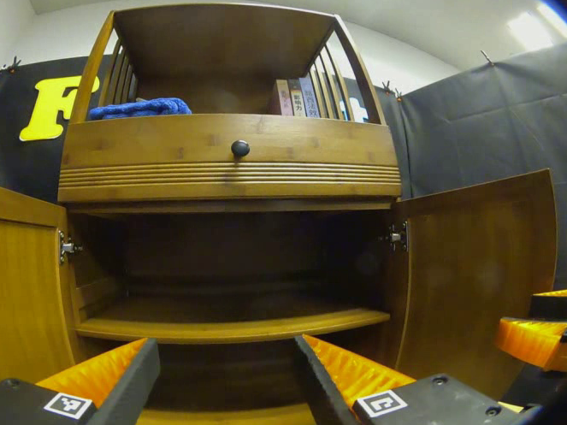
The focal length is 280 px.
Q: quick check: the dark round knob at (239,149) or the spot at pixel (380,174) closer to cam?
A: the dark round knob at (239,149)
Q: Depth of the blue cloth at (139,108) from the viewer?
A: 0.400 m
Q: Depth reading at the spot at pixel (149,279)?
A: 0.672 m
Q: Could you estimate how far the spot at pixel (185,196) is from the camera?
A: 0.360 m
